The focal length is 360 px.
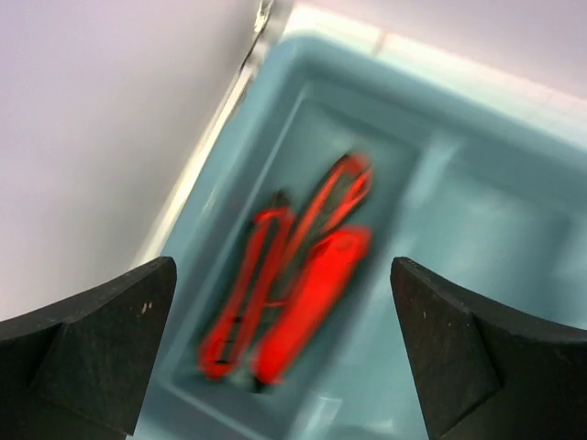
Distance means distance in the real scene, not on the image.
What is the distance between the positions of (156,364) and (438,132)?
0.258 metres

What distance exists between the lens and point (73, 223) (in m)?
0.259

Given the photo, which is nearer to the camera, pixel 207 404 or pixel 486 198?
pixel 207 404

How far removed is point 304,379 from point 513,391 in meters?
0.233

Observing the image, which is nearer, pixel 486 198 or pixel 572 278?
pixel 572 278

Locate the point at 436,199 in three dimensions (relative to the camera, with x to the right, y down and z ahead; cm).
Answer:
(11.3, -2.1, 28.7)

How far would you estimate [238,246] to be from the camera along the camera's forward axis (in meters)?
0.278

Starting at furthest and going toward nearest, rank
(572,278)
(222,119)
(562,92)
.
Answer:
(222,119)
(562,92)
(572,278)

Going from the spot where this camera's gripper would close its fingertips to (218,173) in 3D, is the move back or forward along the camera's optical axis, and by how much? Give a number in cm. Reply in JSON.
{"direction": "forward", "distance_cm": 8.9}

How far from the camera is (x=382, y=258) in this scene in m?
0.243

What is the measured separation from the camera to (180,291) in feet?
0.792

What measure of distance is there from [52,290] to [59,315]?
0.222m

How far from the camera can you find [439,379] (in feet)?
0.327

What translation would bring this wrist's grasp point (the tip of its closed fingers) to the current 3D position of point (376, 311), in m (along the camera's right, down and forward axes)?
(0.058, 0.040, 0.084)

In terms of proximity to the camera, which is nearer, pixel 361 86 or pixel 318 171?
pixel 361 86

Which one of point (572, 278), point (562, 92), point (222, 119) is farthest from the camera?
point (222, 119)

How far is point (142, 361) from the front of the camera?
119 mm

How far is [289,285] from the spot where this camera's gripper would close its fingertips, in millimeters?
143

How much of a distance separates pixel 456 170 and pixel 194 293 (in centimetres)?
21.7

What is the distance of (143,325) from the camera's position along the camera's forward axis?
0.391 ft

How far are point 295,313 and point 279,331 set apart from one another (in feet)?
0.066

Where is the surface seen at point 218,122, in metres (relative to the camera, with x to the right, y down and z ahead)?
(-0.075, -0.100, 0.349)

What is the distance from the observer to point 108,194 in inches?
10.90

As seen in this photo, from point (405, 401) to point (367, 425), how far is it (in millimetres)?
35

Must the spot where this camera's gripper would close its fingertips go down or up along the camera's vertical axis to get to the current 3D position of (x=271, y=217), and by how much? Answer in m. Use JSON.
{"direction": "up", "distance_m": 0.022}

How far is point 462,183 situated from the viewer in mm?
287

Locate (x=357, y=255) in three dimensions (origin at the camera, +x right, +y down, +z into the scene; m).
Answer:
(0.046, 0.023, 0.271)
